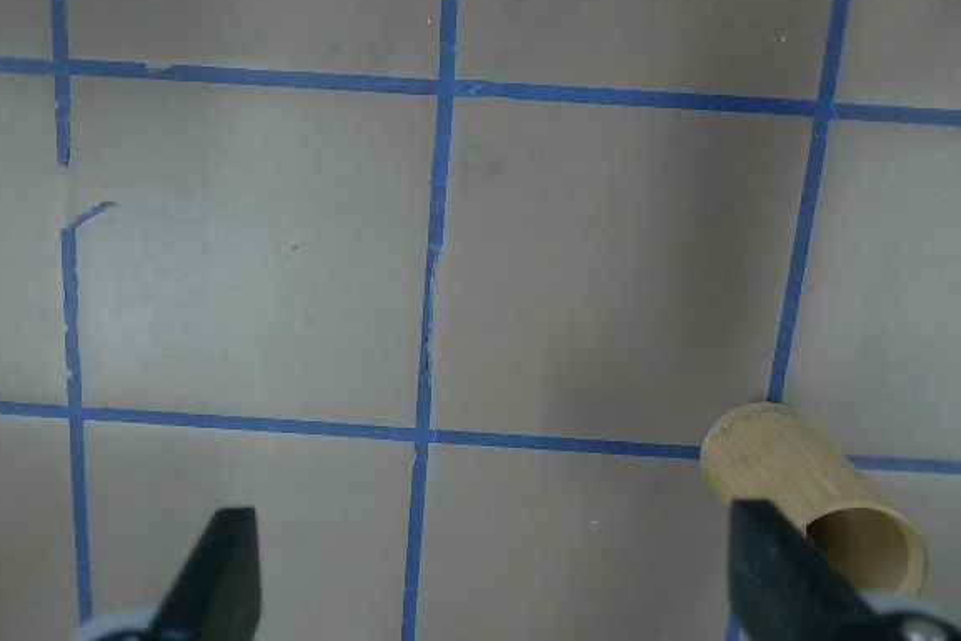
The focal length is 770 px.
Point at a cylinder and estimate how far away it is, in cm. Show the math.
Position in the image: (763, 453)
Endpoints: (712, 428), (924, 560)
Size in the image = sqrt((924 - 712)**2 + (560 - 428)**2) = 250 px
Actual size ~ 14.2 cm
Distance from the camera = focal length * actual size / size in the image = 770 * 14.2 / 250 = 43.7 cm
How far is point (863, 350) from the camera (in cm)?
51.9
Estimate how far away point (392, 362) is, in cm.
53.0
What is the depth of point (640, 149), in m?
0.492
